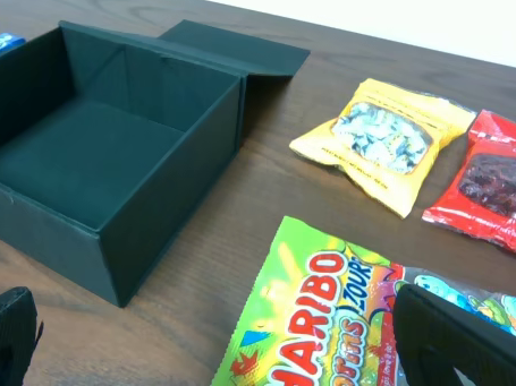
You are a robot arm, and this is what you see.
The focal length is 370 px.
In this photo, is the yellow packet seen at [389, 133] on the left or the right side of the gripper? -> right
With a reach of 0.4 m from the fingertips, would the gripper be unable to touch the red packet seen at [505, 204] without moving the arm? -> no
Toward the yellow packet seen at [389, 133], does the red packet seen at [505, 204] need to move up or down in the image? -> up
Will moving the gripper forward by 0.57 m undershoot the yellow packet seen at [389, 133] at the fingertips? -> no
